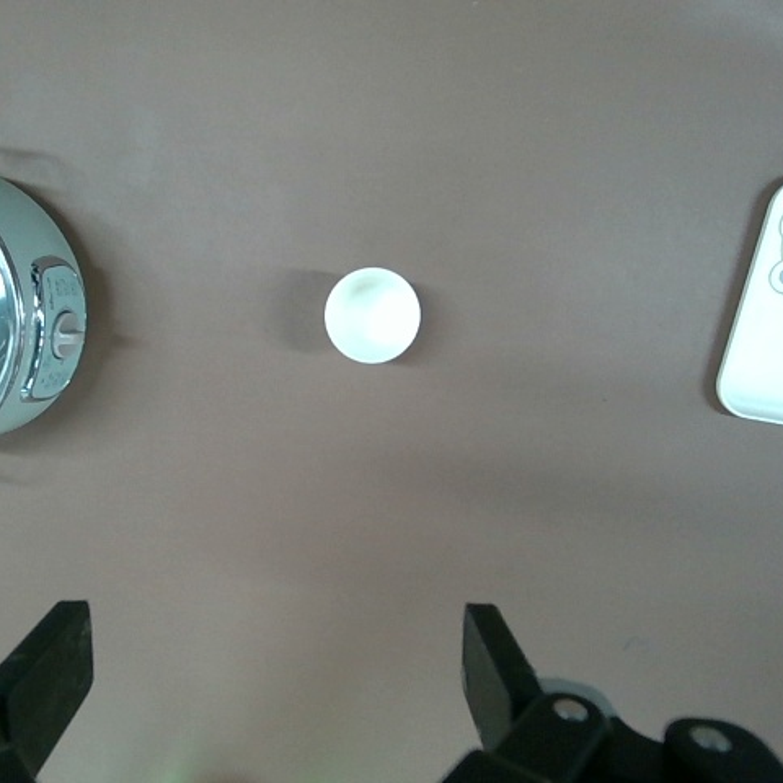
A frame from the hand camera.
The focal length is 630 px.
- estimated depth of the white cup at pixel (371, 309): 20.6 inches.
- width across the white cup at pixel (371, 309): 3.0 inches.
